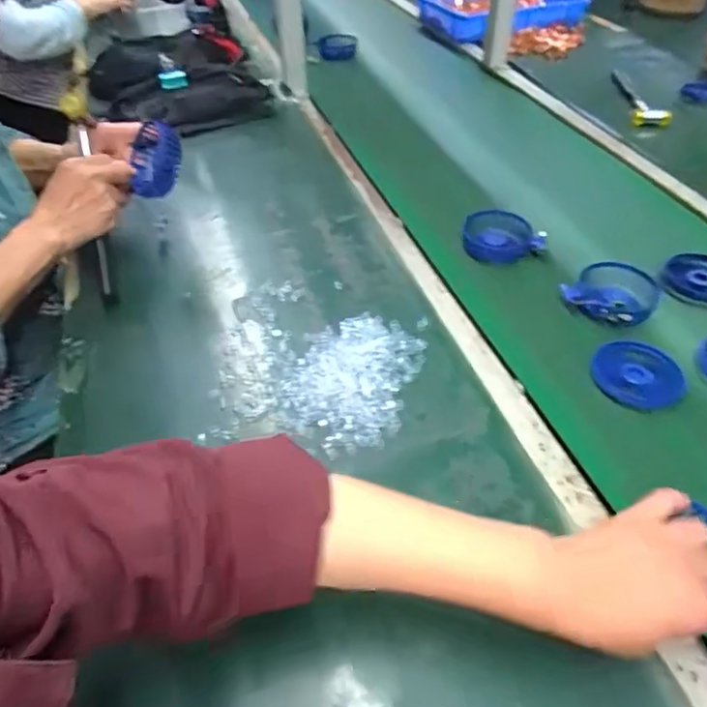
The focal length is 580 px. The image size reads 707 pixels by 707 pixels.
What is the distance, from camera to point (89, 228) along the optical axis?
0.651m

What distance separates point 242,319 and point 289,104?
1.849ft

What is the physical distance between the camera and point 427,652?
427 mm

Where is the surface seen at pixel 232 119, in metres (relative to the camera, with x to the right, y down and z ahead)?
(-0.219, -0.428, 1.028)

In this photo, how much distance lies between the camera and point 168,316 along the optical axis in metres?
0.691

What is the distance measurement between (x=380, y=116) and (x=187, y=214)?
1.520 ft

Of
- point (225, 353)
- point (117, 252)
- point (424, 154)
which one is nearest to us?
point (225, 353)

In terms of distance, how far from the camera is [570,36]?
1294 millimetres

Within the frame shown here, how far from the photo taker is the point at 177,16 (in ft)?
5.186

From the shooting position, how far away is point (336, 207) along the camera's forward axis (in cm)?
81.3

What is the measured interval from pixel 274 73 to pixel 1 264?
0.842 meters

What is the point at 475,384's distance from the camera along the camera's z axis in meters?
0.585

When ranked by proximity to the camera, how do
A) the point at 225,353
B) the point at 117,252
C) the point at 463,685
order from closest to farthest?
the point at 463,685, the point at 225,353, the point at 117,252

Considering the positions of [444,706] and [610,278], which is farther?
[610,278]

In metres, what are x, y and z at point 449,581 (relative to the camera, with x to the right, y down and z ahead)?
(0.060, 0.140, 0.365)

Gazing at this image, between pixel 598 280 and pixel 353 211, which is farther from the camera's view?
pixel 353 211

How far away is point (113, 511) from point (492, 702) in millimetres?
285

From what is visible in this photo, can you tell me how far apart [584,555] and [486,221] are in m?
0.503

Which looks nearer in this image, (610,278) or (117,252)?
(610,278)

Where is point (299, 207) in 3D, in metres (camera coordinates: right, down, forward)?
(-0.077, -0.212, 0.813)

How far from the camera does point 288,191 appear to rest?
2.835 feet

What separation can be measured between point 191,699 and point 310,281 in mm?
447

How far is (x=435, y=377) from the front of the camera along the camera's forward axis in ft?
1.955
